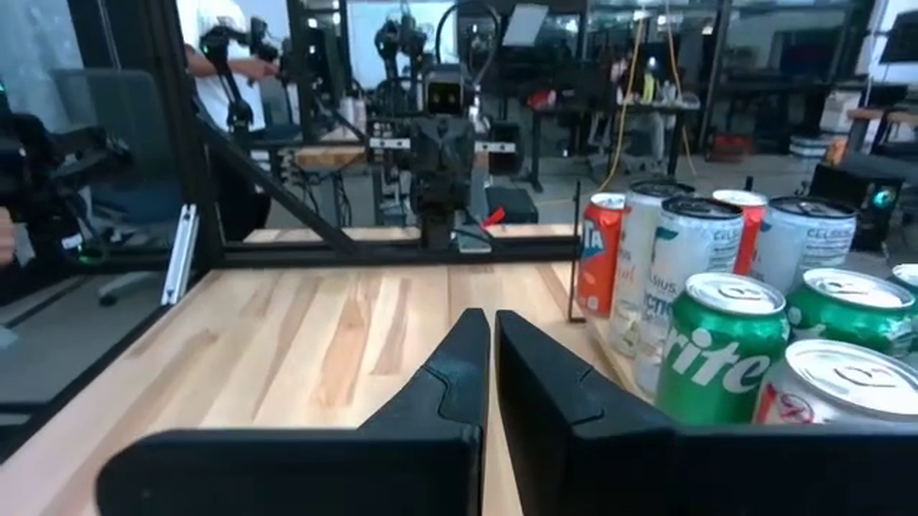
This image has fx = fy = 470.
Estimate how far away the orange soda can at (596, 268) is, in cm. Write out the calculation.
Physical size ≈ 12.9 cm
Edge pixels: (590, 314), (606, 194)
Apparent size = √((606 − 590)² + (314 − 194)²) = 121 px
Depth = focal length × physical size / apparent size = 470 × 12.9 / 121 = 50.1 cm
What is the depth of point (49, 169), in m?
0.674
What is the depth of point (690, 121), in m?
4.642
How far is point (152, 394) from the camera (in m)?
0.455
